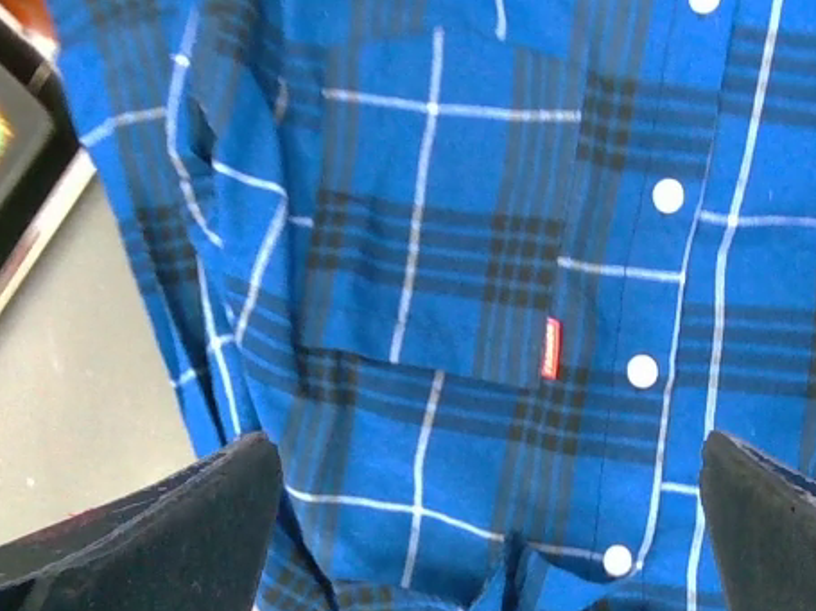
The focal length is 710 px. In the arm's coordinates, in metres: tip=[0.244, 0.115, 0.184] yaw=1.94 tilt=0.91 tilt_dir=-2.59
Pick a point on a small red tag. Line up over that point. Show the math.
Small red tag: pixel (551, 357)
Where the gripper would land: (575, 397)
Gap right in the picture: about -0.010 m
Gap up in the picture: about 0.018 m
Picture right, in the arm's axes = (cos(yaw), sin(yaw)) = (cos(1.94), sin(1.94)) = (-0.361, 0.933)
Picture up, in the arm's axes = (-sin(yaw), cos(yaw)) = (-0.933, -0.361)
Move = gap right * picture right + gap up * picture up = -0.010 * (-0.361, 0.933) + 0.018 * (-0.933, -0.361) = (-0.013, -0.016) m
Target = tip + move = (0.244, 0.115) + (-0.013, -0.016) = (0.231, 0.099) m
Length of the move = sqrt((-0.013)^2 + (-0.016)^2) = 0.021 m
Lined up before moving (within 0.02 m)? 0.021 >= 0.02, so no
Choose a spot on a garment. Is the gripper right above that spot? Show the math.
Garment: pixel (759, 151)
Where the gripper would land: (575, 397)
Gap right in the picture: about 0.077 m
Gap up in the picture: about 0.105 m
Picture right, in the arm's axes = (cos(yaw), sin(yaw)) = (cos(1.94), sin(1.94)) = (-0.361, 0.933)
Picture up, in the arm's axes = (-sin(yaw), cos(yaw)) = (-0.933, -0.361)
Move = gap right * picture right + gap up * picture up = 0.077 * (-0.361, 0.933) + 0.105 * (-0.933, -0.361) = (-0.126, 0.034) m
Target = tip + move = (0.244, 0.115) + (-0.126, 0.034) = (0.118, 0.149) m
Length of the move = sqrt((-0.126)^2 + 0.034^2) = 0.131 m
Lined up (within 0.02 m)? 0.131 >= 0.02, so no
